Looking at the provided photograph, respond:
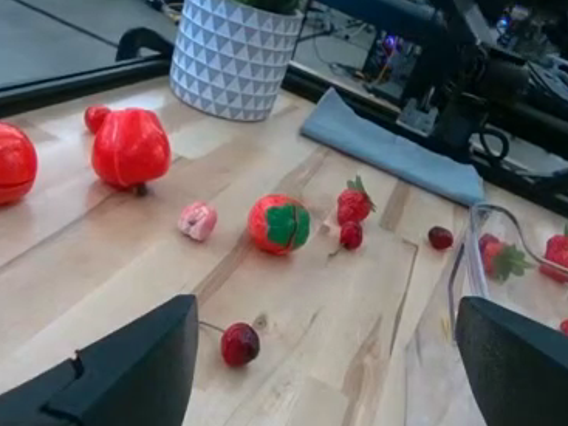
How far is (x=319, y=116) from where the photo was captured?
25.39 inches

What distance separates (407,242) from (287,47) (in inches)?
10.36

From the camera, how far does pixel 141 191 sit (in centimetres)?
37.7

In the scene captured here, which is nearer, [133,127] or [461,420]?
[461,420]

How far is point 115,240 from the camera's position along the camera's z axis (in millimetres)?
327

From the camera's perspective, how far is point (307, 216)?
369 millimetres

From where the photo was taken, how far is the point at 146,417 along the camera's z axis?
0.08 meters

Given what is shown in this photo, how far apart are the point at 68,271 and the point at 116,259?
1.20 inches

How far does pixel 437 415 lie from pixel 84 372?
0.26m

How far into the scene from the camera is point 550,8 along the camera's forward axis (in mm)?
608

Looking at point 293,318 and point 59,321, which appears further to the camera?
point 293,318

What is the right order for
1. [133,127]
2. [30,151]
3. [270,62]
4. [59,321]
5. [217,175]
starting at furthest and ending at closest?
[270,62]
[217,175]
[133,127]
[30,151]
[59,321]

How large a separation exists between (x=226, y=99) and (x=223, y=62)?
0.134 feet

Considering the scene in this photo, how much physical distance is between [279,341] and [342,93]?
530 millimetres

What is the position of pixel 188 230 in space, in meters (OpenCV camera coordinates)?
(-0.066, 0.012, 0.345)

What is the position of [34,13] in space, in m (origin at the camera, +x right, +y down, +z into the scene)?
(-1.398, -1.120, 2.831)

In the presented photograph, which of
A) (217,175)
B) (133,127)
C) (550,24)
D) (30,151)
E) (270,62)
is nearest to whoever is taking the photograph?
(30,151)

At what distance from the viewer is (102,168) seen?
0.36m

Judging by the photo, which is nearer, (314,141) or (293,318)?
(293,318)

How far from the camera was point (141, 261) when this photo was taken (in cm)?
31.9

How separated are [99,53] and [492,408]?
9.359 feet

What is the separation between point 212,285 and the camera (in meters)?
0.32

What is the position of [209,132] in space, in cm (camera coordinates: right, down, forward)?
(-7.5, -8.1, 50.8)
